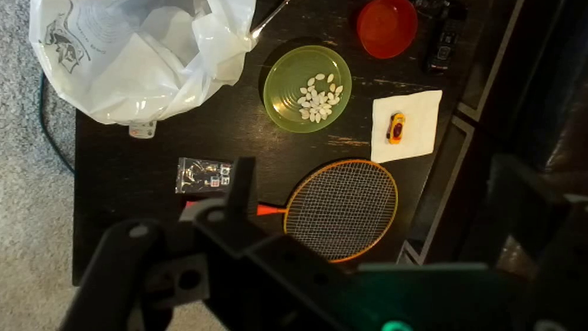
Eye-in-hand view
Q1. The toy car would fall on which page of a book spread, right or left, if the image is printed mirrored?
A1. left

Q2. For a loop over y counting up from 0 in top-left-origin pixel coordinates, which is reached first, the toy car or the racket?
A2. the toy car

